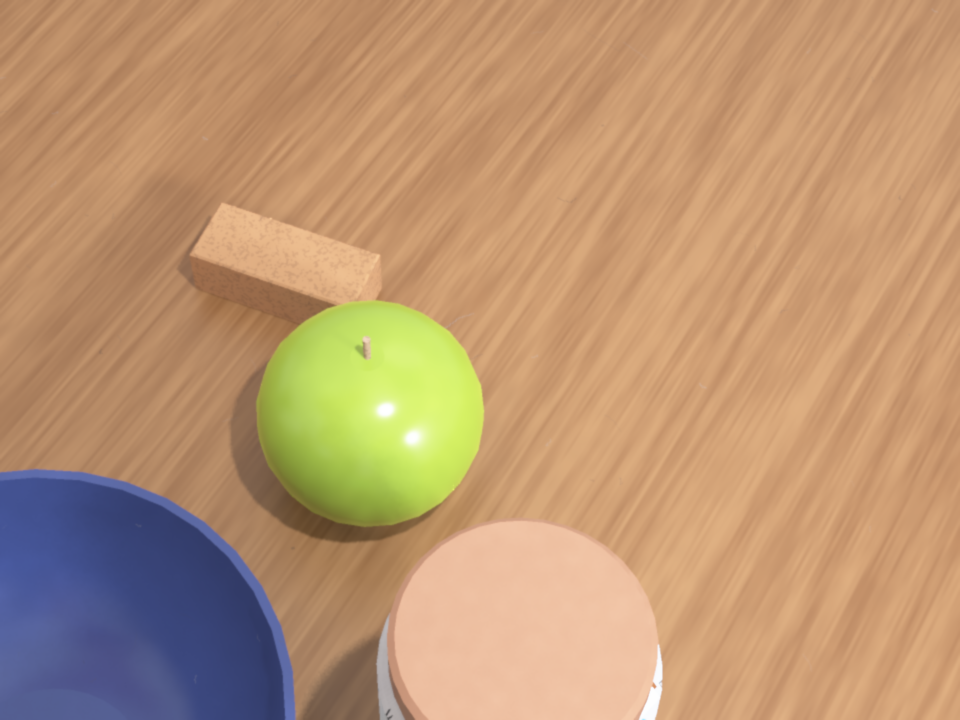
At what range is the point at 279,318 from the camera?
637 mm

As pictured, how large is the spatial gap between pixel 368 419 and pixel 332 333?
34mm

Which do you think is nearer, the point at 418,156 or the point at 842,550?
the point at 842,550

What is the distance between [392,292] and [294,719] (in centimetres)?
20.6

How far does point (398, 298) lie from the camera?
0.64m

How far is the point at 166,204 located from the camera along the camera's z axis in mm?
665

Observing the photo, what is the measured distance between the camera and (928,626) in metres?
0.57

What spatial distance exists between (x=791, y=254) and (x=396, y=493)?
0.675ft

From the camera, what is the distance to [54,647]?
554mm

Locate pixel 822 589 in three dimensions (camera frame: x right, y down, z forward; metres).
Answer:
(0.119, 0.079, 0.581)

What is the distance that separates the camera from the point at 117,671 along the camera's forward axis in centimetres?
55.1

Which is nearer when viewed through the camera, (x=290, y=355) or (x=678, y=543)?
(x=290, y=355)

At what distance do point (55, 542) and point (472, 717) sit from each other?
0.597ft

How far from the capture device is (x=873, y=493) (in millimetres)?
602

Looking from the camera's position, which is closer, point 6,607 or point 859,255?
point 6,607

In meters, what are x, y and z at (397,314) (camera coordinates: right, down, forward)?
(-0.027, -0.015, 0.560)

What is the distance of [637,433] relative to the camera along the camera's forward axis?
0.61 meters
